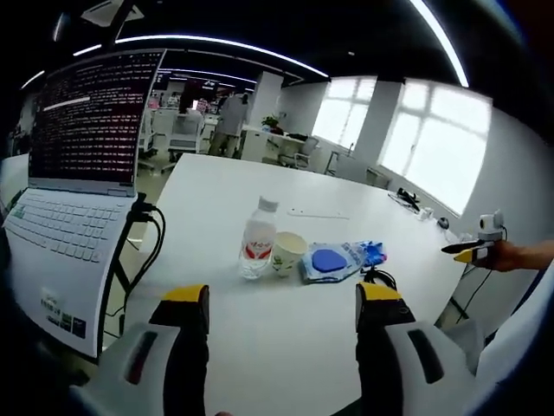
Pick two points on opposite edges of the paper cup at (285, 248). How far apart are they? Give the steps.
Actual size ≈ 8.7 cm
Edge pixels: (273, 268), (296, 234)
Apparent size = sqrt((296 - 273)^2 + (268 - 234)^2) = 41 px
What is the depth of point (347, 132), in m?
3.65
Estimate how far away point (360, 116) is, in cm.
328.0
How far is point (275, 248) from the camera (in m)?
0.36
